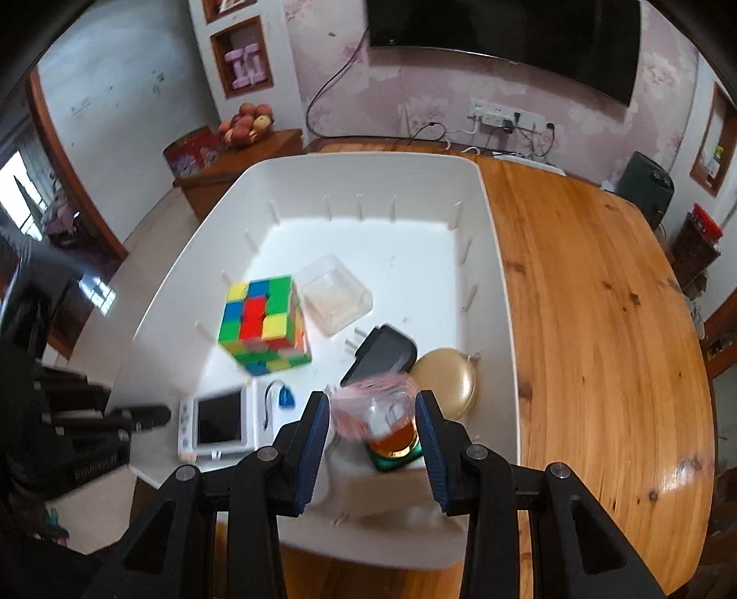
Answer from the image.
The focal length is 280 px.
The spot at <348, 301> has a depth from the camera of 26 centimeters.
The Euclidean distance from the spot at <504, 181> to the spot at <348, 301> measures 33 centimeters.
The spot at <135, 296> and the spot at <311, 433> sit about 181 centimeters from each other.
